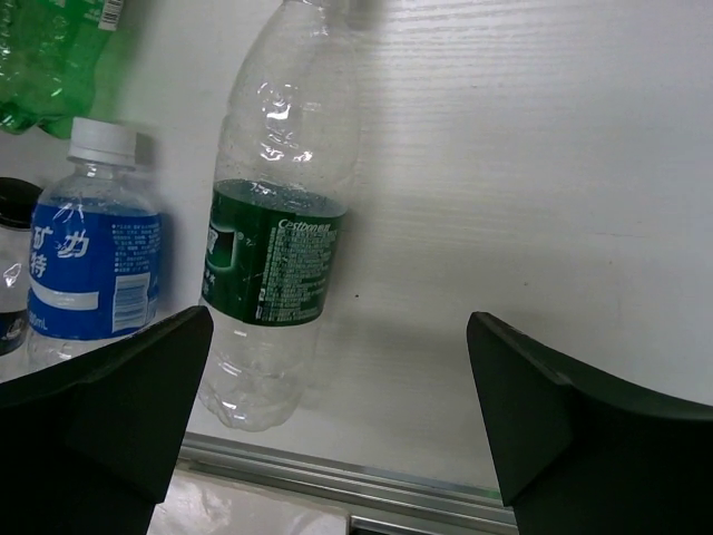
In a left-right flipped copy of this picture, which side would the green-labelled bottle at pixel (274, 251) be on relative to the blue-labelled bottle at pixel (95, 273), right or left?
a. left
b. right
a
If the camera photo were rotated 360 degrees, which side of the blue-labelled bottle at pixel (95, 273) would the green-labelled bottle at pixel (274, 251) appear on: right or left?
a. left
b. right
b
